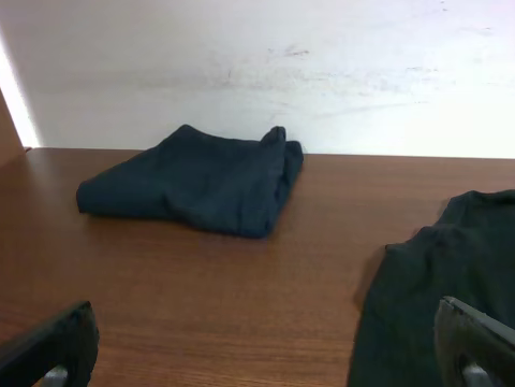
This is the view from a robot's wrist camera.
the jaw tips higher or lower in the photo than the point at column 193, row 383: higher
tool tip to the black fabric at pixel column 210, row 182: 39.0 centimeters
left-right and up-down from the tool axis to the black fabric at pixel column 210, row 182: left: 7.8 centimeters, down: 12.2 centimeters
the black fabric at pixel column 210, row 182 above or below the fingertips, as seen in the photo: above
